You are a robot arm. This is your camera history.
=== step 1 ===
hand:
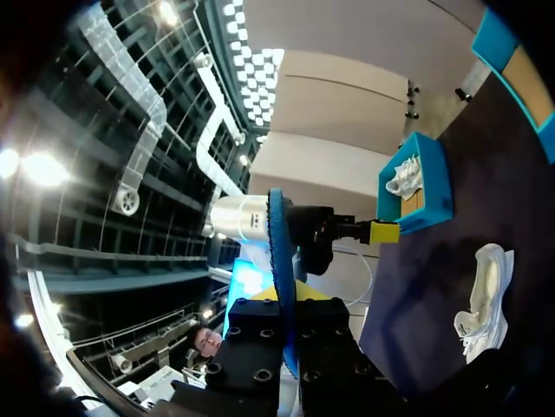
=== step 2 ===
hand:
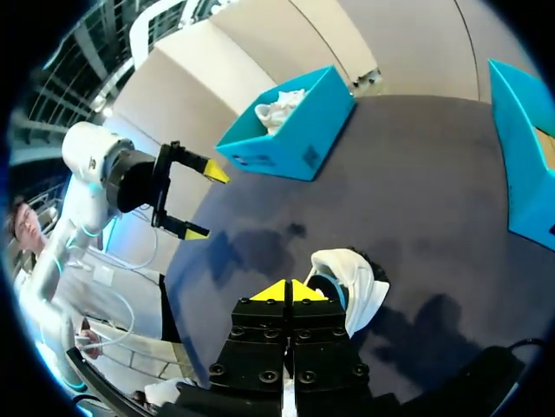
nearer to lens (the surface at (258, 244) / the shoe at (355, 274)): the shoe at (355, 274)
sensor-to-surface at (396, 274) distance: 0.22 metres
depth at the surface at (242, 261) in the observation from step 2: 0.42 metres
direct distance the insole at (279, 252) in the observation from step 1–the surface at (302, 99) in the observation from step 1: 2.40 metres
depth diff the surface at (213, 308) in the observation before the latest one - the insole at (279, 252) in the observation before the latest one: 6.51 metres
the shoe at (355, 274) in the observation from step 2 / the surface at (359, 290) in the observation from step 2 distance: 0.02 metres
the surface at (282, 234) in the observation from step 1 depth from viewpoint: 0.09 metres
